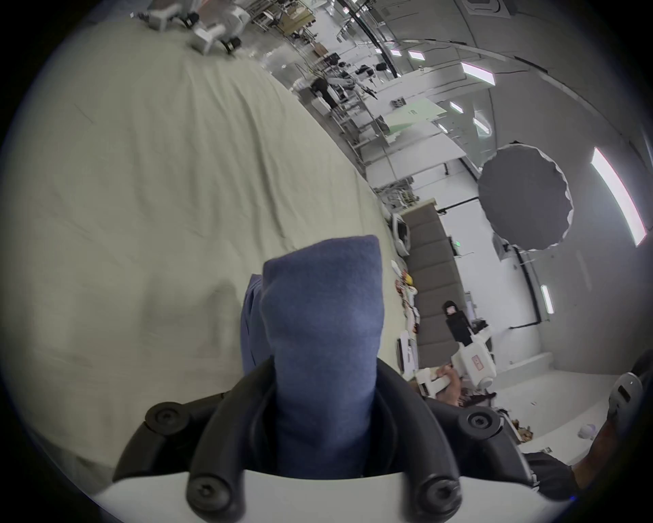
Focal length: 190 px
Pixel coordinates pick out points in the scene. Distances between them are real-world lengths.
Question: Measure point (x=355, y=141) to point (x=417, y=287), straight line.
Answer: 165.8 in

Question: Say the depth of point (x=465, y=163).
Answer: 240.3 in

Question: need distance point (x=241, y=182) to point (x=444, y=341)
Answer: 47.3 in

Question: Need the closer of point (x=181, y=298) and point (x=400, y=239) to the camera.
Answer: Point (x=181, y=298)

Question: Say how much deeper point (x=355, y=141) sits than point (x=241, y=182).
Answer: 146.6 in

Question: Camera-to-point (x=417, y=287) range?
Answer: 45.4 in

